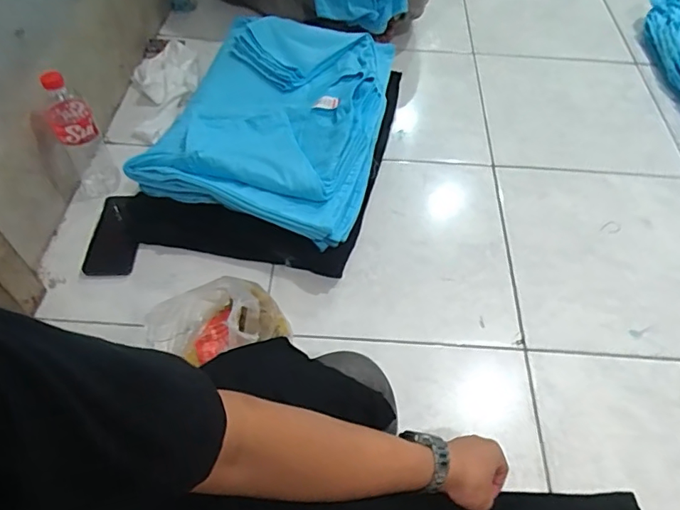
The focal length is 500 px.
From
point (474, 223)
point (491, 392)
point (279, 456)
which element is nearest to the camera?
point (279, 456)

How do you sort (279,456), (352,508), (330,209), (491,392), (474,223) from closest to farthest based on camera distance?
1. (279,456)
2. (352,508)
3. (491,392)
4. (330,209)
5. (474,223)

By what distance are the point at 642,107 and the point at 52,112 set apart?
1151 mm

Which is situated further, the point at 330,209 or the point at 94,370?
the point at 330,209

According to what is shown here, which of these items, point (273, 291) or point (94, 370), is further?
point (273, 291)

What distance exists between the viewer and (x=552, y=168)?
970 millimetres

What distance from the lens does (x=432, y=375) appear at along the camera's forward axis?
73.0 centimetres

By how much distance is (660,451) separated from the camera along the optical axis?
662 millimetres

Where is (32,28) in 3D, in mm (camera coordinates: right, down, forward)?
(-456, -335, 749)

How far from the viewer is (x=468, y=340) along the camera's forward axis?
760 mm

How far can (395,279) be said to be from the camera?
2.690 ft

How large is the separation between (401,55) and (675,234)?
68.7 centimetres

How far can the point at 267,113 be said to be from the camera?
894mm

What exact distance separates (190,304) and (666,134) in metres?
0.997

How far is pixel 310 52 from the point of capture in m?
0.982

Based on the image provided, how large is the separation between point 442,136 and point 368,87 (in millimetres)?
187

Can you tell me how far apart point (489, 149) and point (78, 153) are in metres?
0.749

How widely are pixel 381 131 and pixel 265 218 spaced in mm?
313

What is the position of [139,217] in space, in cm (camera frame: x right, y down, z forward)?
(-33.3, -6.3, 83.8)

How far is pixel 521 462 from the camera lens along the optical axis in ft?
2.145

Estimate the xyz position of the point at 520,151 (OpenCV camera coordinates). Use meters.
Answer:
(0.355, -0.203, 0.986)

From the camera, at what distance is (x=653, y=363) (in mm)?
737

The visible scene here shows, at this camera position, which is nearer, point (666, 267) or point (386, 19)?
point (666, 267)
